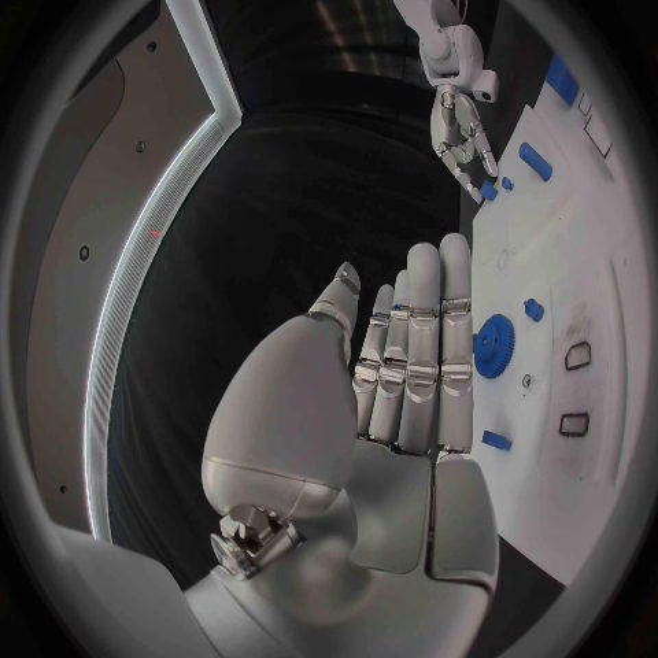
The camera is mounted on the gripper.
Prompt: depth from camera for the spot at (374,278)
(in cm)
Response: 62cm.

Prompt: Is the spot at (188,291) more remote from the camera than the spot at (474,236)? Write 1 for yes and 0 for no.
Response: 1

Prompt: Compare the depth of the spot at (265,326) and the spot at (214,198); which is closer to the camera?
Response: The spot at (265,326).

Prompt: nearer the camera? the spot at (370,291) or the spot at (310,193)
Response: The spot at (370,291).

